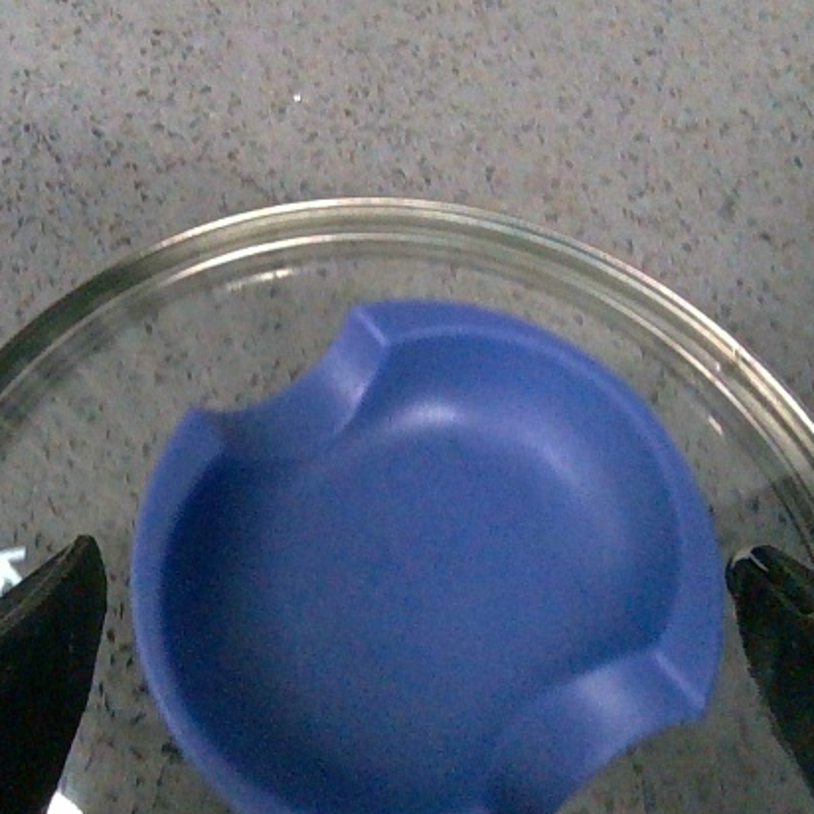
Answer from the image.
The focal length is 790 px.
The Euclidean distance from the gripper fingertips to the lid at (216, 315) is 3 in.
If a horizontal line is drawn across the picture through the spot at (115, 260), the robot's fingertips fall below it.
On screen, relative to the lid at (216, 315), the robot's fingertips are lower.
